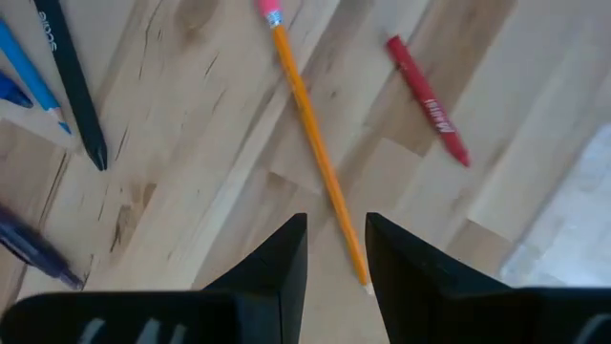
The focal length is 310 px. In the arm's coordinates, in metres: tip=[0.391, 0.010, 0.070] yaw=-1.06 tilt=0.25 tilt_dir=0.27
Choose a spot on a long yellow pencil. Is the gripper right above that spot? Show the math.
Long yellow pencil: at (317, 144)
Where the gripper would land: (321, 188)
Error right in the picture ≈ -0.003 m
Error up in the picture ≈ 0.026 m
Picture right, in the arm's axes = (cos(yaw), sin(yaw)) = (cos(-1.06), sin(-1.06)) = (0.489, -0.872)
Picture up, in the arm's axes = (-sin(yaw), cos(yaw)) = (0.872, 0.489)
Move = error right · picture right + error up · picture up = -0.003 · (0.489, -0.872) + 0.026 · (0.872, 0.489) = (0.021, 0.015) m
Goal = tip + move = (0.391, 0.010) + (0.021, 0.015) = (0.412, 0.025) m
Length of the move = √(0.021² + 0.015²) = 0.026 m
Lined up (within 0.02 m)? 0.026 ≥ 0.02, so no
